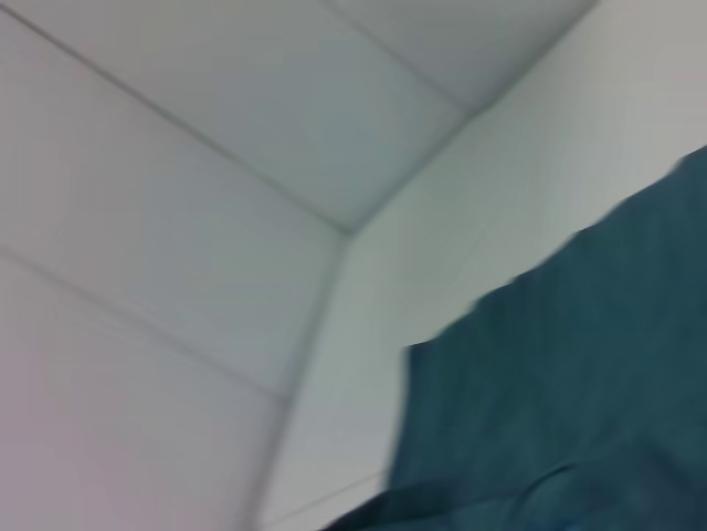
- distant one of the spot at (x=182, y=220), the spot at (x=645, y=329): The spot at (x=182, y=220)
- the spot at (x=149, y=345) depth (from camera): 102.0 cm
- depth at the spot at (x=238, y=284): 113.4 cm
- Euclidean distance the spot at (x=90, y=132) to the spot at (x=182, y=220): 20.2 cm
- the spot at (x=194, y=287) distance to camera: 109.3 cm
